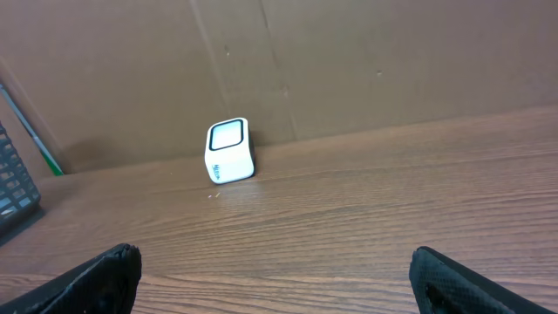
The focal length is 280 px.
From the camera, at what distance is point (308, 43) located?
1.801 feet

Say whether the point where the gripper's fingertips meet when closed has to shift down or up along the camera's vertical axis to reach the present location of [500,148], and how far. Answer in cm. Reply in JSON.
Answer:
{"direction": "up", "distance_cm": 4.6}

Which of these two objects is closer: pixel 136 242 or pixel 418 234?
pixel 418 234

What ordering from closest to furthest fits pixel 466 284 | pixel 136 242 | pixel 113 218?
pixel 466 284 → pixel 136 242 → pixel 113 218

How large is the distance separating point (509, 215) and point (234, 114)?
0.531 meters

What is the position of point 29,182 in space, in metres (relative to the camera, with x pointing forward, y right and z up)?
(0.630, -0.557, -0.061)

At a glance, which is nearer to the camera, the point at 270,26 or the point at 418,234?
the point at 418,234

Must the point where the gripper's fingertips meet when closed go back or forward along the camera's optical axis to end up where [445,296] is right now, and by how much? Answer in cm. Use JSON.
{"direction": "back", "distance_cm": 1.9}

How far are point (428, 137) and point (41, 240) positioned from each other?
0.766m

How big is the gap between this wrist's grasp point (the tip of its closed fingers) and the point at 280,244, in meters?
0.286

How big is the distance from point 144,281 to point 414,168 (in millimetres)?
423

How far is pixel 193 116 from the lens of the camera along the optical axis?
699 millimetres

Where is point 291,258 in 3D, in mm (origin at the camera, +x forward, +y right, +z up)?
(342, 18, -125)

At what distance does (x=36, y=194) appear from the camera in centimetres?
64.1

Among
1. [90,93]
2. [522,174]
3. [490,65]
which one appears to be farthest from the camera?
[90,93]

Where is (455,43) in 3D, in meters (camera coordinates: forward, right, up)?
(0.487, 0.312, 0.196)

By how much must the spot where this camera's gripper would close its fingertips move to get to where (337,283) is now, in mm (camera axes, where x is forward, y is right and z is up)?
(200, 64, -99)

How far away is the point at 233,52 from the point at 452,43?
1.353ft

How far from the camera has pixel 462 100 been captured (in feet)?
1.735

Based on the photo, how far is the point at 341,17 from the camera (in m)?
0.514

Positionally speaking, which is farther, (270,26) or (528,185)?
(270,26)

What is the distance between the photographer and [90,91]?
747mm

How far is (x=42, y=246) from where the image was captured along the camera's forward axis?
528mm

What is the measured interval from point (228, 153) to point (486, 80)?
0.486 m

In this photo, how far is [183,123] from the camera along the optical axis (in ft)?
2.350

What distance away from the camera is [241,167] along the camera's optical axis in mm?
540

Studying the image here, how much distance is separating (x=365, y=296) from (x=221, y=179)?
1.155 feet
